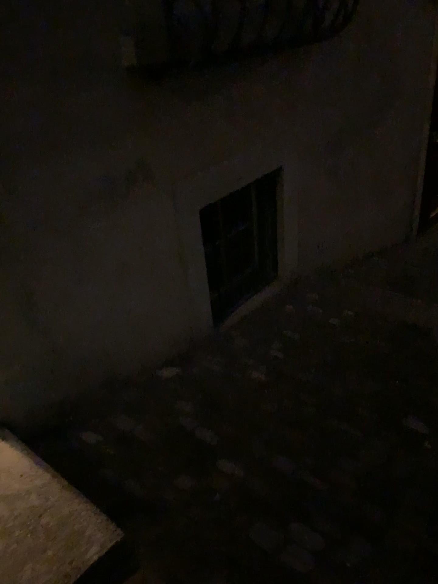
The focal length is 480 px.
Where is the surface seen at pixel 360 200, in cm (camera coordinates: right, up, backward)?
(109, 65, -369)

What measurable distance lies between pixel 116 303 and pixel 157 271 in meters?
0.26

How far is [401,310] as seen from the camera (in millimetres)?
2932

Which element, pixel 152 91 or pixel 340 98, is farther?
pixel 340 98

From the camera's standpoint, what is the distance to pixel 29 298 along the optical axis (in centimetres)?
166

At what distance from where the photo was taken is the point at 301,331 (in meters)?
2.70

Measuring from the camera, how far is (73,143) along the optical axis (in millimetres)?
1648

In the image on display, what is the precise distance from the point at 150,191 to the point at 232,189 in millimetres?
619

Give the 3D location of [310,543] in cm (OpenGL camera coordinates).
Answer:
(27, -76, -143)

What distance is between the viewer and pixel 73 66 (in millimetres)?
1579

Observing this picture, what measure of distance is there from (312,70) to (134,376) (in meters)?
1.96

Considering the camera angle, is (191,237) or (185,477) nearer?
(185,477)

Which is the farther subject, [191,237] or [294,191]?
[294,191]

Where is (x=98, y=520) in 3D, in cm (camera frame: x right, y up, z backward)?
(-34, -66, -136)

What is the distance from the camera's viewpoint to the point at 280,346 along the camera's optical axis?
2535 mm

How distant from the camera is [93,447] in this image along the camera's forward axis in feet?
5.79

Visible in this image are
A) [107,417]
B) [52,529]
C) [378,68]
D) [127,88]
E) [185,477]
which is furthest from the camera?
[378,68]

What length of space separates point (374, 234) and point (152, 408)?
107 inches

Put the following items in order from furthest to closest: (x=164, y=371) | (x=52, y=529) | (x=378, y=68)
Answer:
(x=378, y=68)
(x=164, y=371)
(x=52, y=529)

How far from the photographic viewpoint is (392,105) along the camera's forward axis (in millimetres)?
3652

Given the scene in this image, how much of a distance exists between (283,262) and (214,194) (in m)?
0.94

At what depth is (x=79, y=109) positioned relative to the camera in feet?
5.38

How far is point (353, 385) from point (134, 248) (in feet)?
3.80
